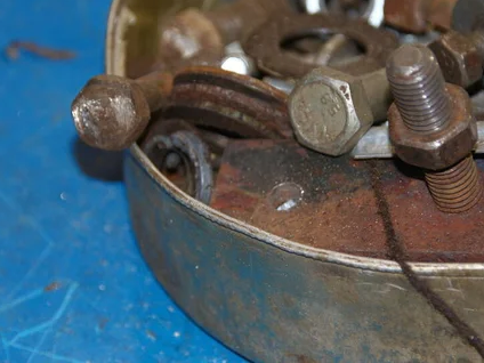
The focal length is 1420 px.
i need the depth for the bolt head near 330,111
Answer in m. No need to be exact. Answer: ~0.30 m.
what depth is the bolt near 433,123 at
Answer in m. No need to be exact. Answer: ~0.27 m.
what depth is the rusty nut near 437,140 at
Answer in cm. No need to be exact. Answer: ~27 cm.
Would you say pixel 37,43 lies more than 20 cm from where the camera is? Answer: Yep.
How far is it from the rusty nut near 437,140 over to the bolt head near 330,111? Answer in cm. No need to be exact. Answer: ~3 cm.
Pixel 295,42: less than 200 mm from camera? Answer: Nope.
